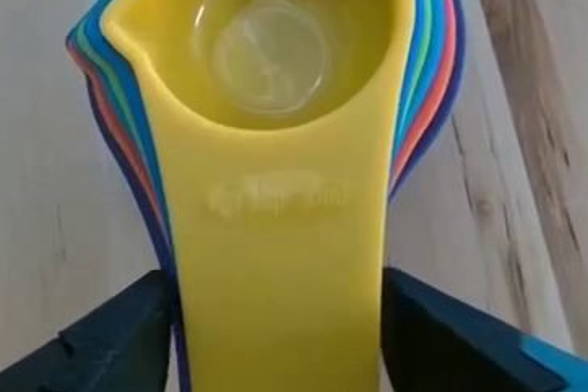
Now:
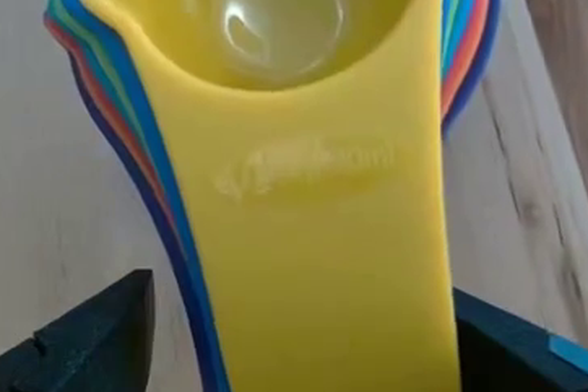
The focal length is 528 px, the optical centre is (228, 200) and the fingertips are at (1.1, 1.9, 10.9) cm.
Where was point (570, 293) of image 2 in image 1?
[514, 280]
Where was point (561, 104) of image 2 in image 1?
[513, 113]
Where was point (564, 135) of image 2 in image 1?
[514, 141]
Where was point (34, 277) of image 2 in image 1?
[35, 259]
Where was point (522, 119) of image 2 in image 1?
[478, 125]
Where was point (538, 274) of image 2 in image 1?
[486, 261]
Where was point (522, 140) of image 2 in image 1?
[477, 143]
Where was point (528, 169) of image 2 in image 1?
[482, 170]
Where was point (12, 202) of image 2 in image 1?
[16, 192]
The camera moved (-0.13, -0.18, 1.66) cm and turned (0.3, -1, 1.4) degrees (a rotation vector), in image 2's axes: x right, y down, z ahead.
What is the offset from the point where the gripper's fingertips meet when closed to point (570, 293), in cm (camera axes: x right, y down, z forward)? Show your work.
In image 1: (514, 280)
Lens distortion: small
Without the rotation = (514, 280) rotated by (-0.3, 1, -1.4) degrees = (528, 276)
Shift in x = 528 - 570 = -42 px
Pixels from centre = 528 - 228 = 300 px
Depth = (focal length · move right - pixels from centre · move ahead) / shift = (528 · (-0.13) - 300 · 1.66) / (-42) = (-68.64 - 498) / (-42) = -566.64 / (-42) = 13.5 cm
Right of the camera ≈ 8.9 cm
Down from the camera ≈ 2.4 cm
From the fingertips = (right, down, depth) - fingertips = (8.9, 2.4, 13.5) - (1.1, 1.9, 10.9) = (7.8, 0.5, 2.6) cm
Is that point where the fingertips would close? no
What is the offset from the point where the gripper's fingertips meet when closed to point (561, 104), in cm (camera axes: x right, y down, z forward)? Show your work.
In image 1: (513, 113)
Lens distortion: small
Without the rotation = (513, 113) rotated by (-0.3, 1, -1.4) degrees = (523, 108)
Shift in x = 523 - 561 = -38 px
Pixels from centre = 523 - 228 = 295 px
Depth = (focal length · move right - pixels from centre · move ahead) / shift = (528 · (-0.13) - 295 · 1.66) / (-38) = (-68.64 - 489.7) / (-38) = -558.34 / (-38) = 14.7 cm
Right of the camera = (x - centre x) · depth / focal length = (561 - 228) · 14.7 / 528 = 9.3 cm
Down from the camera = (y - centre y) · depth / focal length = (104 - 200) · 14.7 / 528 = -2.7 cm
From the fingertips = (right, down, depth) - fingertips = (9.3, -2.7, 14.7) - (1.1, 1.9, 10.9) = (8.2, -4.6, 3.8) cm
Is that point where the fingertips would close? no
